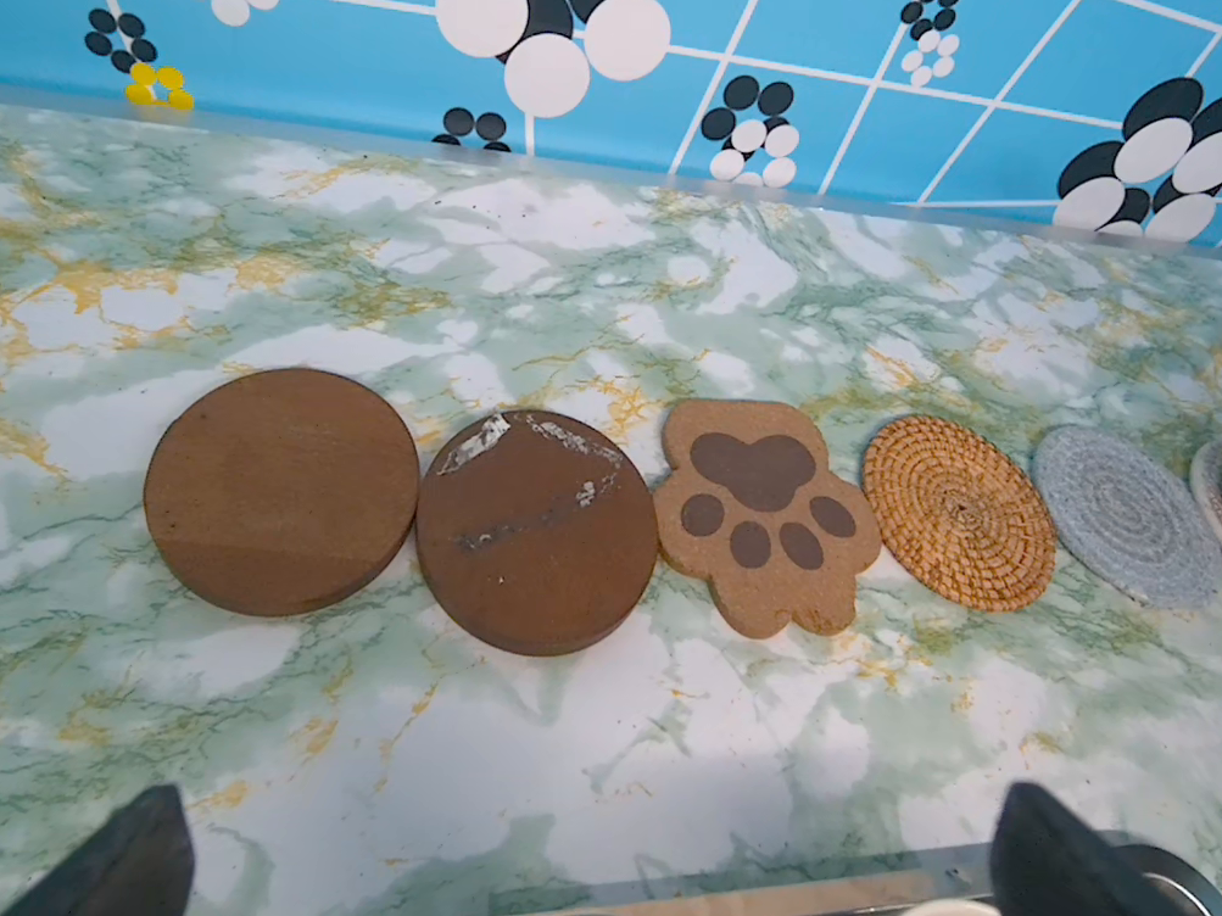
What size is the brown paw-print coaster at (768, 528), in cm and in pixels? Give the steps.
Actual span ≈ 12.0 cm
Edge pixels: (768, 403), (768, 636)
Span in pixels = 636 − 403 = 233 px
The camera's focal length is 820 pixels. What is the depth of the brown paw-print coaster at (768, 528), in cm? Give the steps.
Depth = focal length × actual span / span in pixels = 820 × 12.0 / 233 = 42.2 cm
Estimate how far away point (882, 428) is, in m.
0.455
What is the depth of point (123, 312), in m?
0.396
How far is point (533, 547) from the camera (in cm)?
35.8
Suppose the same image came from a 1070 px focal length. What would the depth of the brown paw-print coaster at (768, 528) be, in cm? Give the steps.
Depth = focal length × actual span / span in pixels = 1070 × 12.0 / 233 = 55.1 cm
